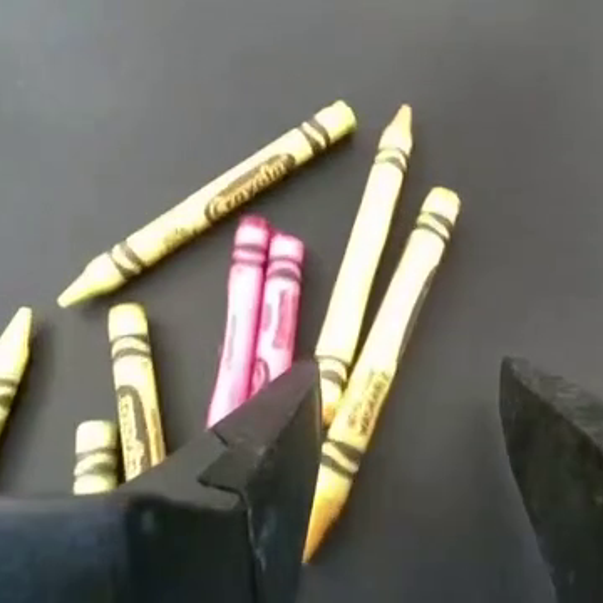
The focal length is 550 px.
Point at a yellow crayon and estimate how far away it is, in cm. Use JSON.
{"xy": [307, 139], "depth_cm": 15.0}
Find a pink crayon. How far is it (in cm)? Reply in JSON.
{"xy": [252, 235], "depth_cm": 13.7}
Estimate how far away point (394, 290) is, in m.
0.13
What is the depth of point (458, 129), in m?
0.16
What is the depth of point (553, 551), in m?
0.08
